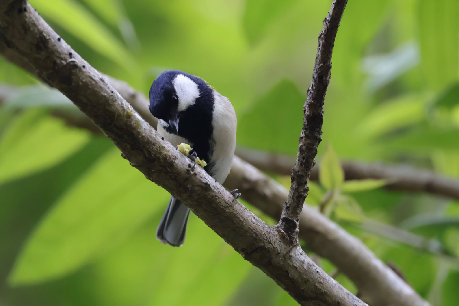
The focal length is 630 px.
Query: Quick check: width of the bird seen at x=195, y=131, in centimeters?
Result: Approximately 5.1 cm.
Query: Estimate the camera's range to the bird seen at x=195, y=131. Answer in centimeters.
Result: Approximately 41.4 cm.
